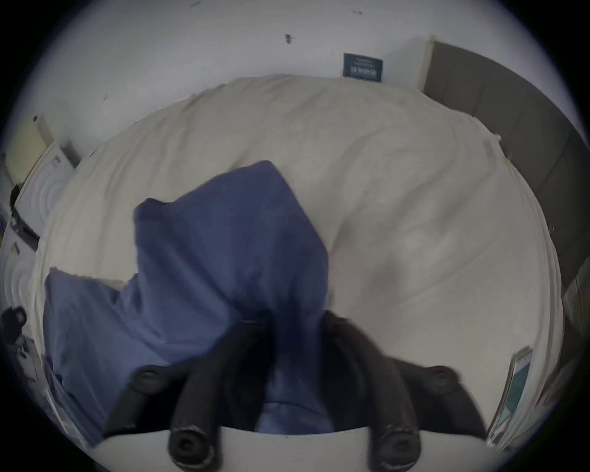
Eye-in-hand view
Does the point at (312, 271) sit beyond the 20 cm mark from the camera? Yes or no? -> no
